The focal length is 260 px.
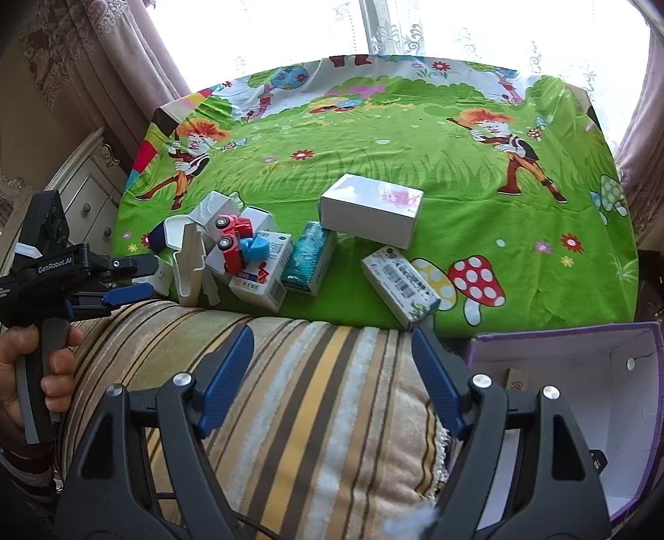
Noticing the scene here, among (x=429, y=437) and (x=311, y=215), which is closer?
(x=429, y=437)

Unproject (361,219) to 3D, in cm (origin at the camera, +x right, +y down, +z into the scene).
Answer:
(2.6, -4.5, 22.9)

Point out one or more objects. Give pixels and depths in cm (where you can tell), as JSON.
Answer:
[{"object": "teal box", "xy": [310, 257], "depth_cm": 24.2}, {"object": "striped cushion", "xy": [308, 397], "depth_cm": 14.4}, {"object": "purple-rimmed white bin", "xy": [562, 334]}, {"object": "barcode box", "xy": [399, 286], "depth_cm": 21.0}, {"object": "large white box", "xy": [372, 210], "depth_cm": 21.9}, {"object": "white dresser", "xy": [88, 197]}]

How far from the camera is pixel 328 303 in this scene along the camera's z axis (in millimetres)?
245

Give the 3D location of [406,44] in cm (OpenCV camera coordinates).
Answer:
(18.9, -56.8, 45.7)

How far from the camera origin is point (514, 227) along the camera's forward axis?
23.9cm

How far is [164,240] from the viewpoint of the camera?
33.7cm

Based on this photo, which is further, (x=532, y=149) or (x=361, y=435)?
(x=532, y=149)

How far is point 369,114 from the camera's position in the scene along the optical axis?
1.377ft

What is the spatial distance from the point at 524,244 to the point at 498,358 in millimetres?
124

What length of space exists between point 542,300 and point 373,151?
0.971ft

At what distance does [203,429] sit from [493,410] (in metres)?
0.085

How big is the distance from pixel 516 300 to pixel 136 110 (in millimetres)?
919

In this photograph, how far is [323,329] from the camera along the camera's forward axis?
0.207 meters

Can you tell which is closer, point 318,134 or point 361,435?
point 361,435

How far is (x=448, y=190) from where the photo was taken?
11.23 inches

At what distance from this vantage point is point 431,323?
8.39 inches

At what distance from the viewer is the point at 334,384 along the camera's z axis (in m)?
0.153
